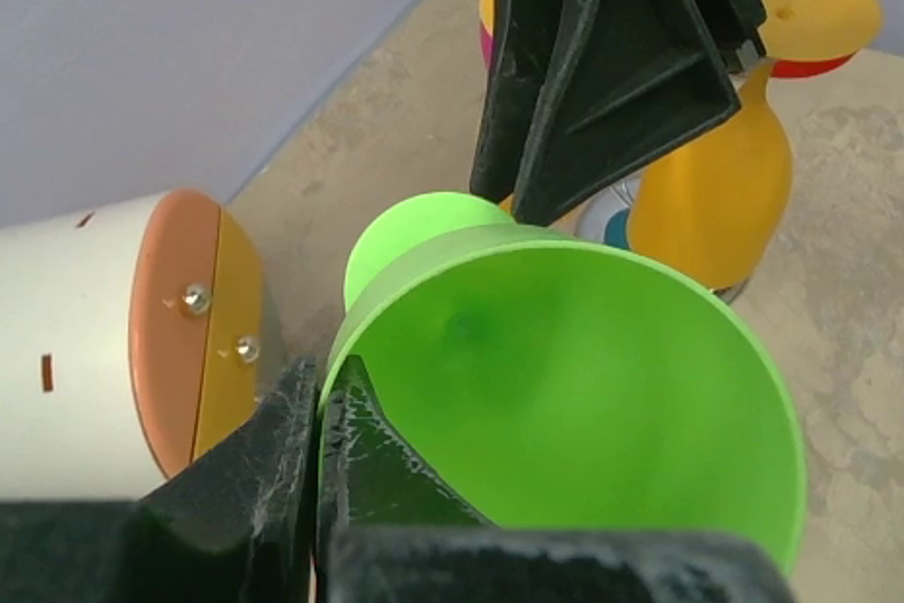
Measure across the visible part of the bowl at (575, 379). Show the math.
Actual size ~ 7.8 cm
Edge pixels: (334, 347), (796, 422)
Apparent size = sqrt((796 - 334)**2 + (422 - 347)**2) = 468 px
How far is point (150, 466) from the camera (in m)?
0.444
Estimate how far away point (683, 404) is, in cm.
15.5
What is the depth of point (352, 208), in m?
0.779
